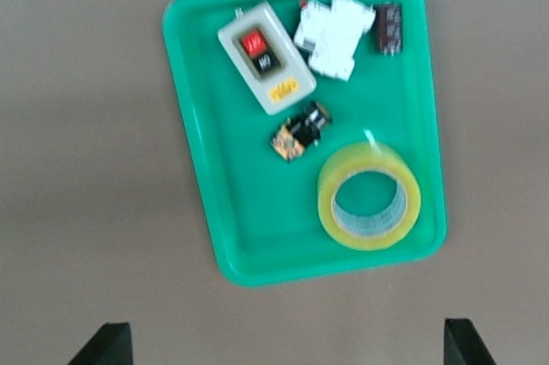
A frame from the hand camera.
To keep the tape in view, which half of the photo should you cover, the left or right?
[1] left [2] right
1
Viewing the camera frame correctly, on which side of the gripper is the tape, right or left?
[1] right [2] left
1
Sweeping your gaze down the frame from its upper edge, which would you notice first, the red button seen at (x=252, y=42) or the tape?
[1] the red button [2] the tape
1
